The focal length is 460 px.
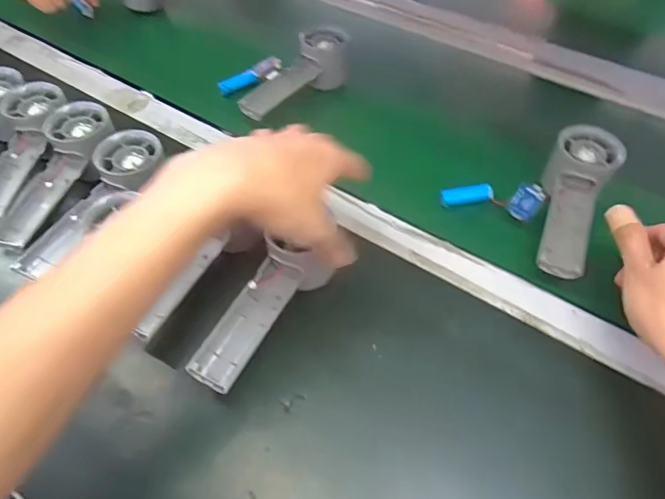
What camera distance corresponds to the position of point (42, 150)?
0.45m

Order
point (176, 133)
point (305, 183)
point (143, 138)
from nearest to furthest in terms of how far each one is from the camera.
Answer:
point (305, 183) → point (143, 138) → point (176, 133)

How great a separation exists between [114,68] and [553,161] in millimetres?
643

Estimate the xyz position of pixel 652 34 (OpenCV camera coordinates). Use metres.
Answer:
(0.692, -0.465, 0.987)

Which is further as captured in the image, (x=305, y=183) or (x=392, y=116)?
(x=392, y=116)

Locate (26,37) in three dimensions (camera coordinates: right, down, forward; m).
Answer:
(-0.404, -0.280, 0.608)

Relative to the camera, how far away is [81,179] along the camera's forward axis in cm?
43.8

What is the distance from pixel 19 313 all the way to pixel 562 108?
42.55 inches

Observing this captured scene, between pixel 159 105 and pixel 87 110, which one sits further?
pixel 159 105

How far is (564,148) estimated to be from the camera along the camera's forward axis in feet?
1.41

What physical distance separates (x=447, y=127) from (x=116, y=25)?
0.50 meters

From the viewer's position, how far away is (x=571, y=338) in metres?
0.36

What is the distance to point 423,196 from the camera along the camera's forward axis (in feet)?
1.83

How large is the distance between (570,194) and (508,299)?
12.3 cm

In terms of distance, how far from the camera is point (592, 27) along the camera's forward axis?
3.366 feet

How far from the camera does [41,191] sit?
0.42 meters

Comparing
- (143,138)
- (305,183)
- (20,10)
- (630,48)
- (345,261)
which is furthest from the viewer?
(630,48)

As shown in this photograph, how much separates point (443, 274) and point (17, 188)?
39.7cm

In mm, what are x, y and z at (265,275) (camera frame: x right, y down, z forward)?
(-54, 21, 368)

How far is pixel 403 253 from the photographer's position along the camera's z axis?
409 mm

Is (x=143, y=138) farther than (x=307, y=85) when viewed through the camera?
No

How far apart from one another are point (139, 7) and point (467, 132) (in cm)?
48.9

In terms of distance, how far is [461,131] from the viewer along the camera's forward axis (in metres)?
0.55
